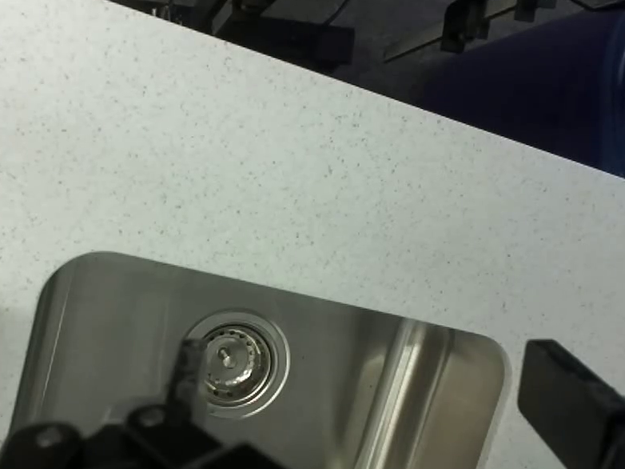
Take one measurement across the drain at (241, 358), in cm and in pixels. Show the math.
True size ≈ 11.4 cm
Opposite edges: (227, 311), (257, 411)
Size in the image = √((257 - 227)² + (411 - 311)²) = 104 px
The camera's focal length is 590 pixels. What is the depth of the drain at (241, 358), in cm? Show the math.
Distance = focal length · true size / size in the image = 590 · 11.4 / 104 = 64.7 cm
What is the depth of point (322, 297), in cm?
44.1
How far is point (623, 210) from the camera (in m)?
0.494
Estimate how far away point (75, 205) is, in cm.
38.4
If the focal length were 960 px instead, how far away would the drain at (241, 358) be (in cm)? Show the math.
Distance = focal length · true size / size in the image = 960 · 11.4 / 104 = 105.2 cm
